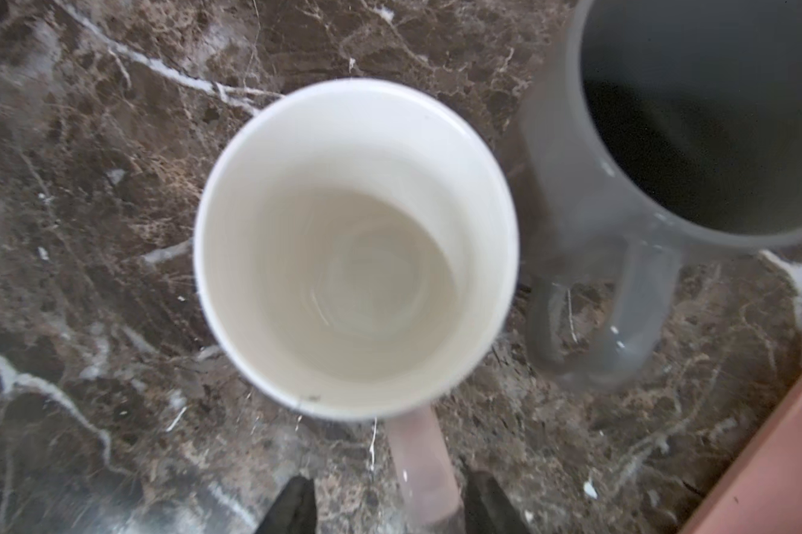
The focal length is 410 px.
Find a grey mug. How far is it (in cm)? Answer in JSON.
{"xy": [723, 23], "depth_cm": 11.6}
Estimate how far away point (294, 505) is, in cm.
8.1
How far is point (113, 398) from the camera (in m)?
0.192
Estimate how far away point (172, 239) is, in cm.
20.4
